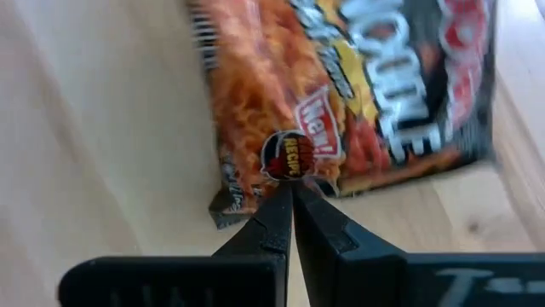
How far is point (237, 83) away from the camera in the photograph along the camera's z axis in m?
0.094

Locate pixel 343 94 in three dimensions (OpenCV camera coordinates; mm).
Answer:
(25, -20, 94)

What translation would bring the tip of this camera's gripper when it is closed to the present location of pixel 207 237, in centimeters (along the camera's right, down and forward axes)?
(-4.0, 2.0, 1.8)

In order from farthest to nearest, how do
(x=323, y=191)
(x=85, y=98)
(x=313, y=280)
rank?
(x=85, y=98)
(x=323, y=191)
(x=313, y=280)

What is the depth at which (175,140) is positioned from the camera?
0.414ft

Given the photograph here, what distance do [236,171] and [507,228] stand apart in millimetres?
138

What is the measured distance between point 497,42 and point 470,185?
0.237ft

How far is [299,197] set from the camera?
0.302 ft

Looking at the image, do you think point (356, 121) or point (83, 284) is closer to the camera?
point (83, 284)

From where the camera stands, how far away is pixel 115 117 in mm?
125

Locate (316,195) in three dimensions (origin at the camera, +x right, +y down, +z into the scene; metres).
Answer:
(0.015, 0.014, 0.094)

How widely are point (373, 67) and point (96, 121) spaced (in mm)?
118

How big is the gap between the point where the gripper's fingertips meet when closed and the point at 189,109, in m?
0.064

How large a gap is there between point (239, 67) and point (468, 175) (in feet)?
0.401

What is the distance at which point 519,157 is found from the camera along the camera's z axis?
0.137 meters

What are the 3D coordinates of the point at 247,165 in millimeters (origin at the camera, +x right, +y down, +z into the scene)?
(-9, 4, 102)

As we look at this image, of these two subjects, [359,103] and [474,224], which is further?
[474,224]

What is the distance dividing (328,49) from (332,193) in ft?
0.168

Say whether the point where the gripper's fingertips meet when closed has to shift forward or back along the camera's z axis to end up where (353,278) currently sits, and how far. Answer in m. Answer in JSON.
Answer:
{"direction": "back", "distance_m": 0.056}

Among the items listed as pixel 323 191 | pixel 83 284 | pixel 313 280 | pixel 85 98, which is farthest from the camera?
pixel 85 98

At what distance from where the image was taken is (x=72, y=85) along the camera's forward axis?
4.86 inches

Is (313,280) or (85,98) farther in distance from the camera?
(85,98)

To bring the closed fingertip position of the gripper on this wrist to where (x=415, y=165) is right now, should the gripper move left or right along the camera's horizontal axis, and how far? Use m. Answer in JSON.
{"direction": "right", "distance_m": 0.043}

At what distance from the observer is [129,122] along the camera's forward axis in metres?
0.125

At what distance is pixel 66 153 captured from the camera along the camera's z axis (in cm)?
12.3

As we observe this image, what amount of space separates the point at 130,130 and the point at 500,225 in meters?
0.183

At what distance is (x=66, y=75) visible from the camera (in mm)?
123
